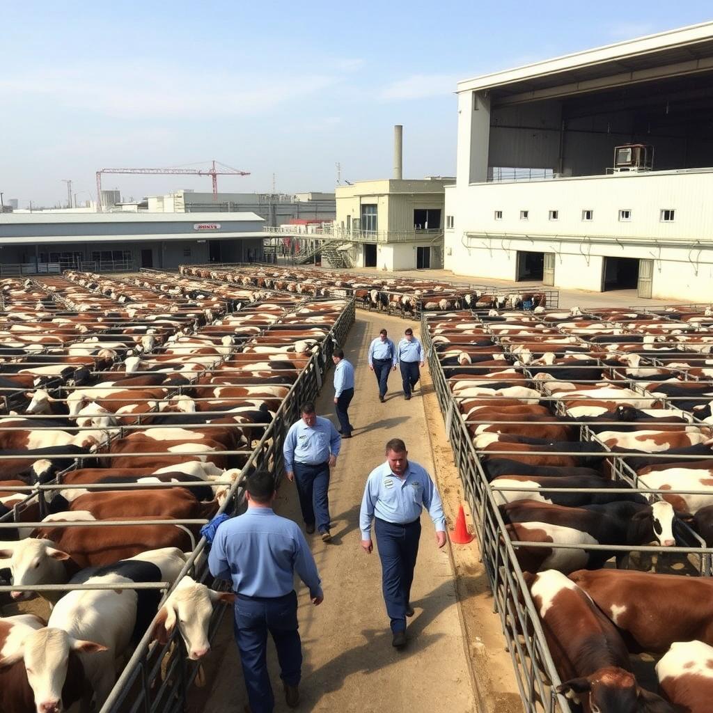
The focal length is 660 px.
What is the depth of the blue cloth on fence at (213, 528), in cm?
515.2
